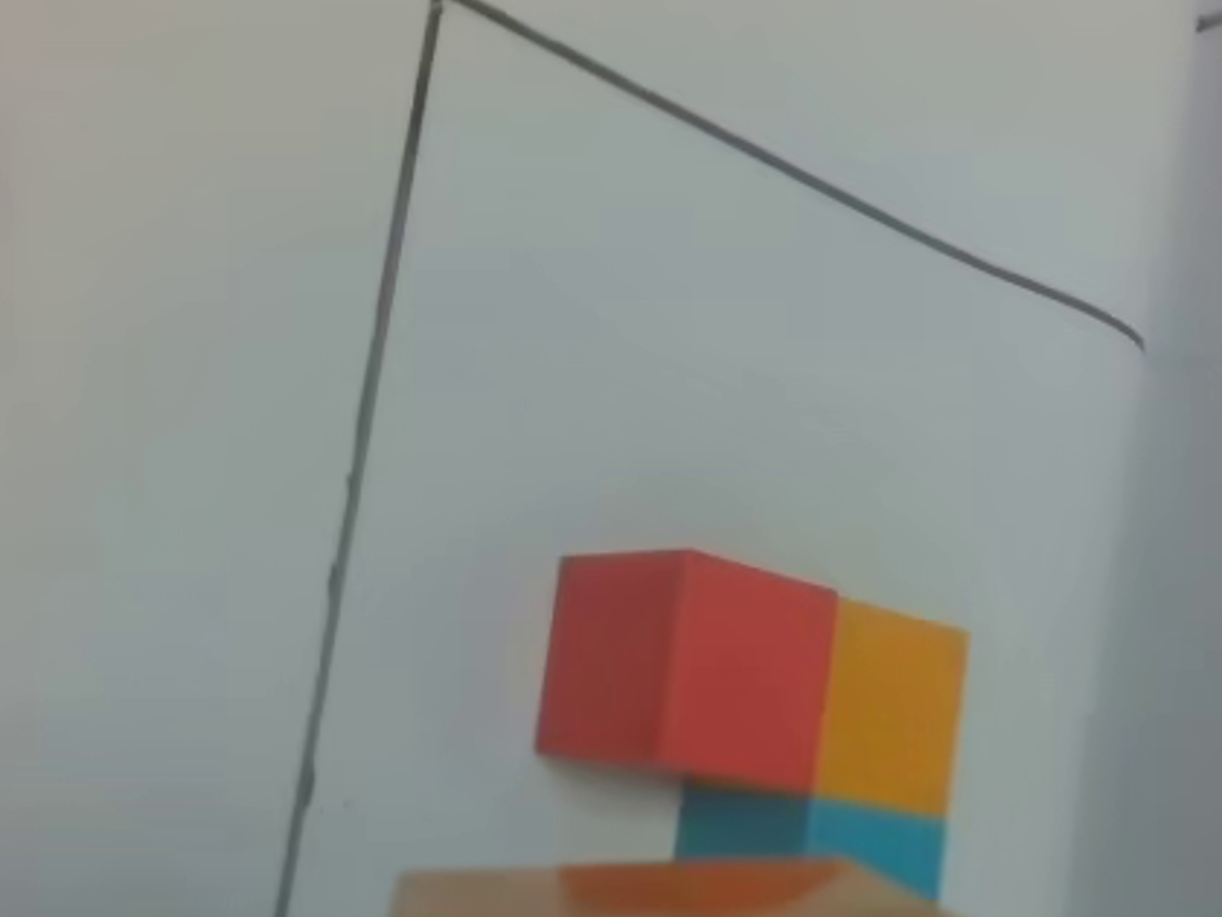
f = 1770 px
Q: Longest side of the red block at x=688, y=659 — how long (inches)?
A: 2.2
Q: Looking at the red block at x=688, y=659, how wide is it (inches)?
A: 1.5
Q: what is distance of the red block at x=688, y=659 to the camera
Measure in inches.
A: 12.8
